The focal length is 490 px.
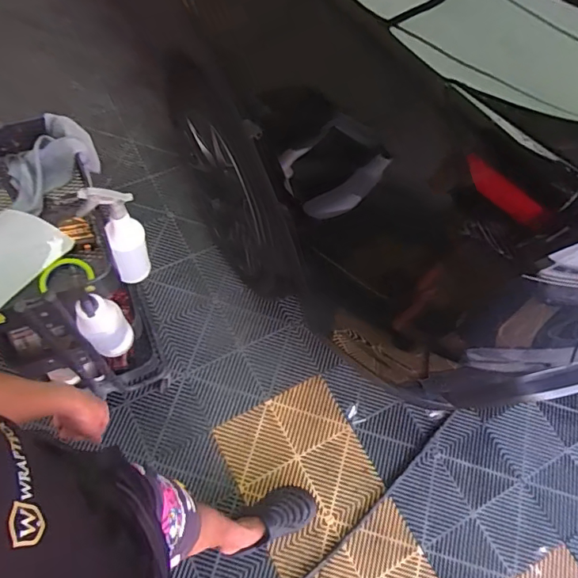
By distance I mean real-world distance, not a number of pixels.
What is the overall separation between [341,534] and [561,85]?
133.7 cm

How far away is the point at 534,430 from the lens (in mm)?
1624

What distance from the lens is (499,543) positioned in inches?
58.09

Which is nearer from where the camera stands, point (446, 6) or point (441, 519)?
point (446, 6)

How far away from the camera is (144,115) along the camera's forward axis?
210.0cm

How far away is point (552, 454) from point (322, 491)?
2.503 feet

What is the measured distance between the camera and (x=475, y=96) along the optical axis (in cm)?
68.3

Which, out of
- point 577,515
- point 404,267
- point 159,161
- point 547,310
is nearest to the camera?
point 547,310

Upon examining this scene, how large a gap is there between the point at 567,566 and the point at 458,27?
1.532m

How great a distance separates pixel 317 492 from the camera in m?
1.501

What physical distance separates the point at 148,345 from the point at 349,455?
2.340 ft

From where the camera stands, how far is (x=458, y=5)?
3.674 feet

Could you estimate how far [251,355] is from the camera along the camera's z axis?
1682 millimetres

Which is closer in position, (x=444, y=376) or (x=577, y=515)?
(x=444, y=376)

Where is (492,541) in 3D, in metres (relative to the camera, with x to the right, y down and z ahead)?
(0.608, 0.758, 1.474)

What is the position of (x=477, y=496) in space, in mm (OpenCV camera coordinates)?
(585, 644, 1530)

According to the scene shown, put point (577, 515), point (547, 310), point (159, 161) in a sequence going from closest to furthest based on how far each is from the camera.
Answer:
point (547, 310) < point (577, 515) < point (159, 161)

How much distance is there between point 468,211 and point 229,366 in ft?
3.052

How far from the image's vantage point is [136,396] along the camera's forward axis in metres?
1.579

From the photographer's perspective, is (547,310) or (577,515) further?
(577,515)

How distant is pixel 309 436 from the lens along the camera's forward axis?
1.572 meters

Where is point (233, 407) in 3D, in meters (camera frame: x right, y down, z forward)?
(-0.180, 0.383, 1.591)

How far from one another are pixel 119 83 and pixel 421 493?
2.069 meters
